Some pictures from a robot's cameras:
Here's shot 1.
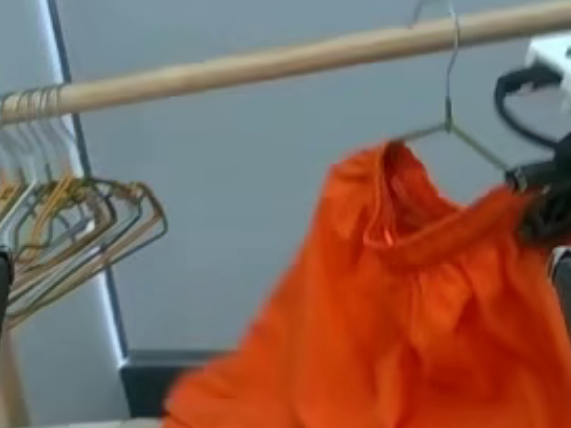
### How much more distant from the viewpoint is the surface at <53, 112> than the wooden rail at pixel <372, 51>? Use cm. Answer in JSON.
{"answer_cm": 12.2}

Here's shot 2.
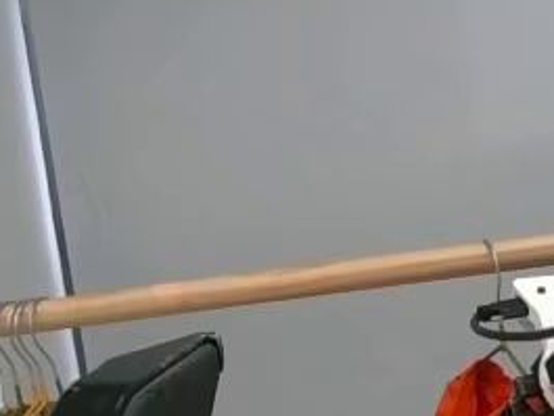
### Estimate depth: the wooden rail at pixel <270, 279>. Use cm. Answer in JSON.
{"answer_cm": 61.8}

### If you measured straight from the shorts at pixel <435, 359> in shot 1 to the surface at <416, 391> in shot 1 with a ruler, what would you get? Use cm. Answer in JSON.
{"answer_cm": 3.4}

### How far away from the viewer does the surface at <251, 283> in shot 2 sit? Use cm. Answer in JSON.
{"answer_cm": 63.3}

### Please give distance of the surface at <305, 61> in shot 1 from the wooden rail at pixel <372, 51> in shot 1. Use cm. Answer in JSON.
{"answer_cm": 6.8}

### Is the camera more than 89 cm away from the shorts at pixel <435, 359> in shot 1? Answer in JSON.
{"answer": false}

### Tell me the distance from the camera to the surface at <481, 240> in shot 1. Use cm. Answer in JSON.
{"answer_cm": 51.6}

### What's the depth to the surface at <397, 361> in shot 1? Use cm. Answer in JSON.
{"answer_cm": 56.9}

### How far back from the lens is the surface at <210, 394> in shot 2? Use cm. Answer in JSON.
{"answer_cm": 10.2}

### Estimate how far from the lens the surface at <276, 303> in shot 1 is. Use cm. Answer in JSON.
{"answer_cm": 64.3}

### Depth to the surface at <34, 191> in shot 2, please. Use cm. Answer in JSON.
{"answer_cm": 140.5}

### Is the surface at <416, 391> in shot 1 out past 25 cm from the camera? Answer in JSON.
{"answer": true}

